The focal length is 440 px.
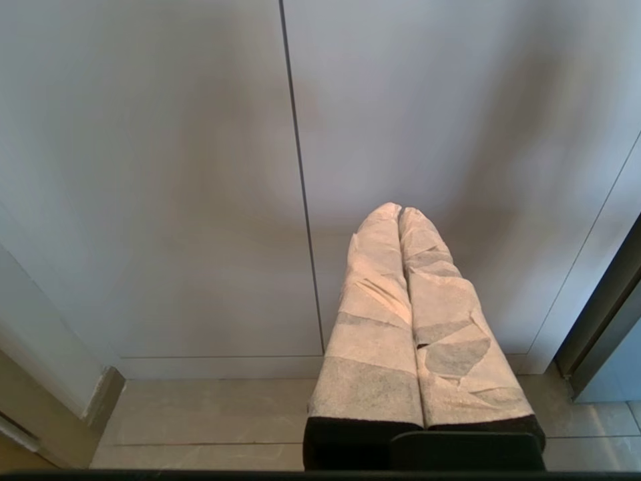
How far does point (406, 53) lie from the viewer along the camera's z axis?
0.49m

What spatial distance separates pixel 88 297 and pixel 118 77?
0.45 meters

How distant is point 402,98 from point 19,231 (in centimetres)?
60.1

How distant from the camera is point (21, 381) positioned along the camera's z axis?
0.75 metres

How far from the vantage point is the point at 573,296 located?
810mm

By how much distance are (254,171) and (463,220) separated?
1.074ft

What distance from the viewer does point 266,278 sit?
77.9 cm

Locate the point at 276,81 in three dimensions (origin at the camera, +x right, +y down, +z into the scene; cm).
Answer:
(-5.1, -18.7, 52.2)

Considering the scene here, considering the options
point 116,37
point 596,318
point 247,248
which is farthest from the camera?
point 596,318

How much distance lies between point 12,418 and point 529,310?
0.92 meters

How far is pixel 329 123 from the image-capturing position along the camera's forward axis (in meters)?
0.56

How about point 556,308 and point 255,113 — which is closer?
point 255,113

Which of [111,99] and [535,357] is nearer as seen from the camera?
[111,99]

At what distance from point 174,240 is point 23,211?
0.683ft

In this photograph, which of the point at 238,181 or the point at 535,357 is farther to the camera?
the point at 535,357

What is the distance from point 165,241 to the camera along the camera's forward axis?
2.339ft

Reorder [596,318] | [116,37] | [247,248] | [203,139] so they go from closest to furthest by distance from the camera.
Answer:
[116,37], [203,139], [247,248], [596,318]

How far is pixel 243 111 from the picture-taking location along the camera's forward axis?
1.803 ft

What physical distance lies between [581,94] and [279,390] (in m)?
0.85

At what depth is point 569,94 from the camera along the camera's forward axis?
52.3cm

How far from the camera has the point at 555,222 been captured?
67.7cm

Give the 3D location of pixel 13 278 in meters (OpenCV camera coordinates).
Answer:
(-0.484, 0.061, 0.734)

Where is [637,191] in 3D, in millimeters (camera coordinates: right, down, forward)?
(487, -76, 629)
